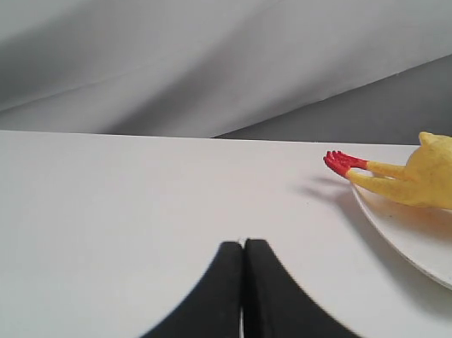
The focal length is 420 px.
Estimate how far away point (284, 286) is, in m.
0.089
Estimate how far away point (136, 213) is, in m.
0.493
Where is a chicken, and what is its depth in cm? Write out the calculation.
Position in the image: (449, 175)
Edge pixels: (416, 206), (429, 133)
Apparent size = √((429 - 416)² + (206 - 133)²) = 74 px
True size ≈ 8.4 cm
Depth = focal length × true size / apparent size = 420 × 8.4 / 74 = 47.7 cm
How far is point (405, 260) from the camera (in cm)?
43.9
